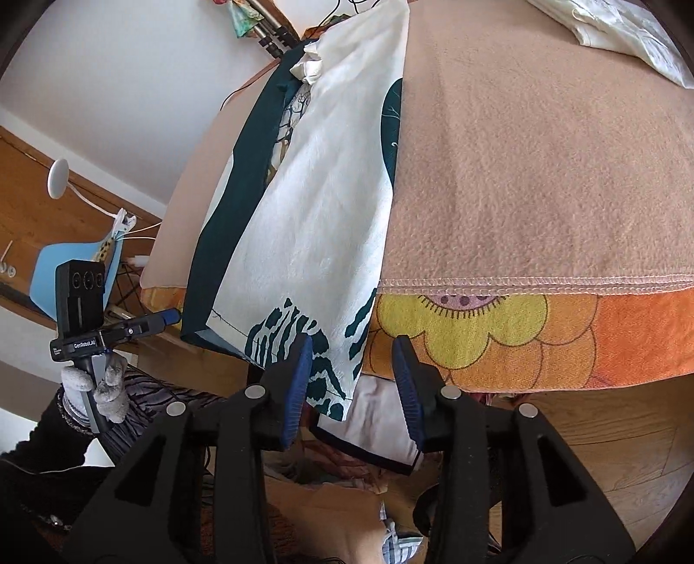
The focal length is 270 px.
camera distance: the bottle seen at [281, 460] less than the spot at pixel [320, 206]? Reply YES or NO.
No bottle in view, so I can't say.

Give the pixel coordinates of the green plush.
I can't spot any green plush.

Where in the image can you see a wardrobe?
I don't see the wardrobe anywhere in the frame.

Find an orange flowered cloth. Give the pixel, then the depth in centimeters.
[498, 339], 10.8 centimeters

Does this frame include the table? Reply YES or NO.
YES

